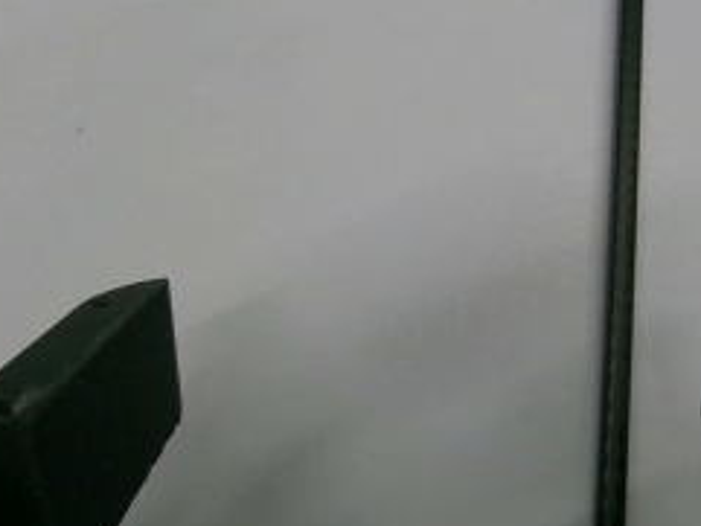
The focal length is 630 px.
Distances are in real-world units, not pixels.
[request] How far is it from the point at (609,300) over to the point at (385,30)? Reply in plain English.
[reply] The distance from the point at (609,300) to the point at (385,30) is 9.0 cm.
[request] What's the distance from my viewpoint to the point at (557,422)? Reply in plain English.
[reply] The z-distance from the camera to the point at (557,422) is 11.6 cm.
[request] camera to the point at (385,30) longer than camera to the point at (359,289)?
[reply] yes
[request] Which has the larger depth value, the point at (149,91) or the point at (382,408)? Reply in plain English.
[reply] Of the pair the point at (149,91) and the point at (382,408), the one farther out is the point at (149,91).
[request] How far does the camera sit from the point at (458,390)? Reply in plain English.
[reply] From the viewpoint of this photo, the point at (458,390) is 12.1 cm away.
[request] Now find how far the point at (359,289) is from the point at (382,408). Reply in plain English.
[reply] The direct distance between the point at (382,408) and the point at (359,289) works out to 2.6 cm.
